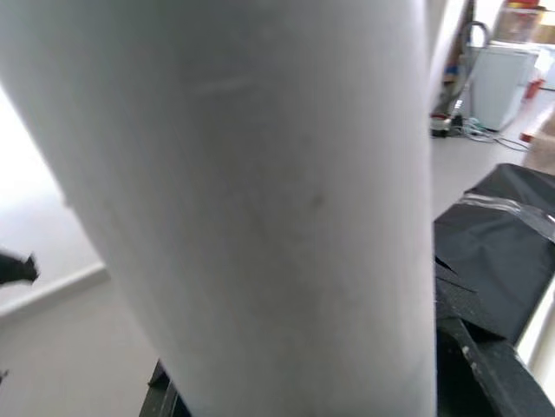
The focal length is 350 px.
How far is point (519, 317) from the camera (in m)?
0.33
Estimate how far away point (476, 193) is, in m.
0.55
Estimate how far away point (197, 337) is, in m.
0.06
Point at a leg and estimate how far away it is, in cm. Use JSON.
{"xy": [252, 218], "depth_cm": 5.0}
